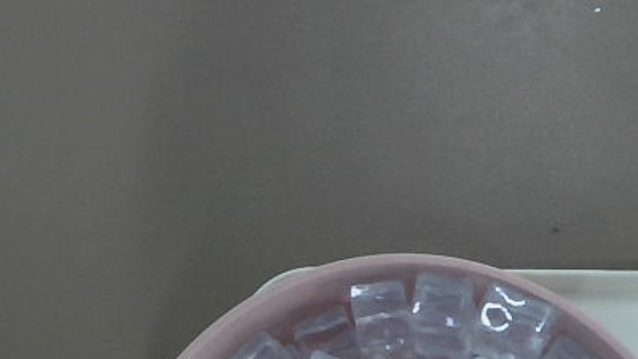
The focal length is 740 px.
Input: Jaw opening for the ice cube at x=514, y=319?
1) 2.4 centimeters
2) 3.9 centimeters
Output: 1) 2.4 centimeters
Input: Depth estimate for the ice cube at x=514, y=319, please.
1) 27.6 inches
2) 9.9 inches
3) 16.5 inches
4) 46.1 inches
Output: 2) 9.9 inches
